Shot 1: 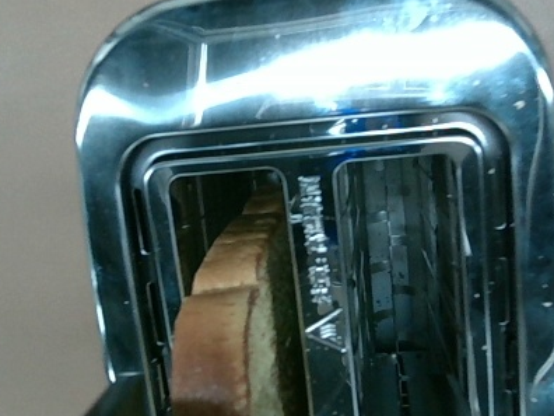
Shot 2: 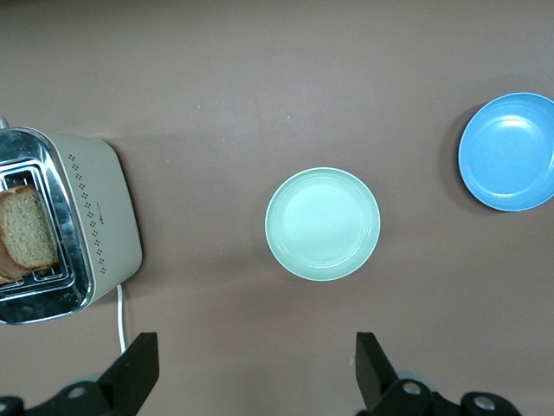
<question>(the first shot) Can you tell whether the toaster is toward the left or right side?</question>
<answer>right</answer>
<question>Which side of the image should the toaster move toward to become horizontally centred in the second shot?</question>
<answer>right</answer>
